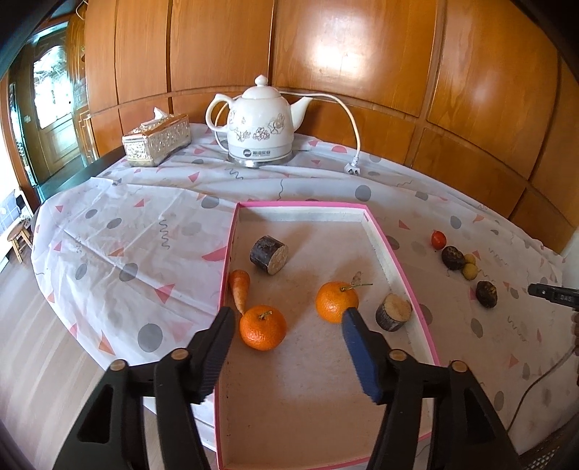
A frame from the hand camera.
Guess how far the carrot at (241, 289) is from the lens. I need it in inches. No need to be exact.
The depth is 8 in.

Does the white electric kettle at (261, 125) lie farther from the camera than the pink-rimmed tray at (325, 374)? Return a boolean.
True

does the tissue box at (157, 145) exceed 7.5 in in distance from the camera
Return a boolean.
True

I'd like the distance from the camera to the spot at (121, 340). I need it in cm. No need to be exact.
That's 18 cm.

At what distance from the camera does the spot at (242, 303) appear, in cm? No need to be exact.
I'd estimate 19 cm.

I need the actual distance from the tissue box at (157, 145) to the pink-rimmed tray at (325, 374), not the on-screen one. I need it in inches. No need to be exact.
~23 in

